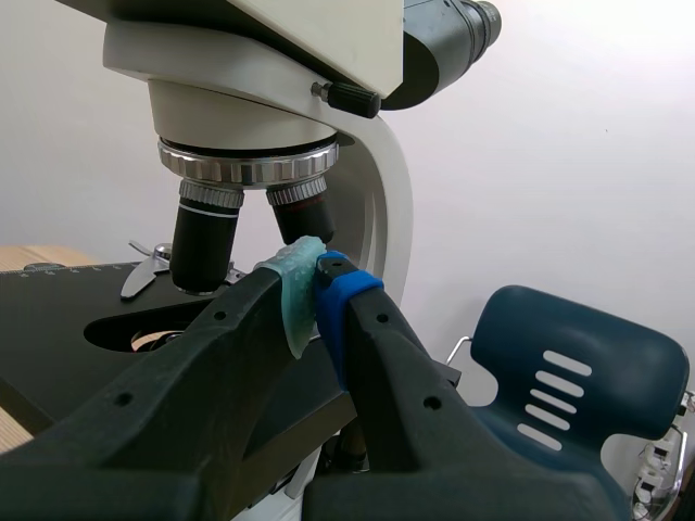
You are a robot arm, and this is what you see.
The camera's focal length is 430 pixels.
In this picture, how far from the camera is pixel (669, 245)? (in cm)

Estimated at 106.3 cm.

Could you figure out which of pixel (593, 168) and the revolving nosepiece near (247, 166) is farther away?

Pixel (593, 168), it's more distant.

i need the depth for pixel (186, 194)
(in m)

About 0.151 m.

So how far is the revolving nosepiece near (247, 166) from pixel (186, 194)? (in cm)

roughly 2.8 cm

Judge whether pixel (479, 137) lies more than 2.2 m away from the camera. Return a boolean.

False

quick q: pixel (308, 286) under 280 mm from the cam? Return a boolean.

True

